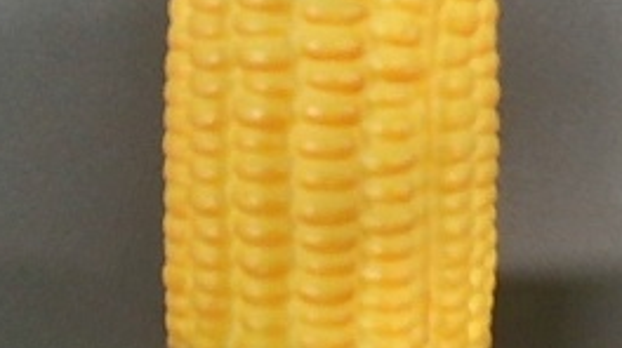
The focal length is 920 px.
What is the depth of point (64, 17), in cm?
14.4
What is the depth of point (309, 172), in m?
0.118
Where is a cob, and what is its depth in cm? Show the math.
Position in the image: (331, 132)
Opposite edges: (166, 58), (498, 58)
Size in the image = 498 - 166 = 332 px
Actual size ≈ 4.5 cm
Distance from the camera = focal length × actual size / size in the image = 920 × 4.5 / 332 = 12.5 cm
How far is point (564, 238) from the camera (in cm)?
15.5
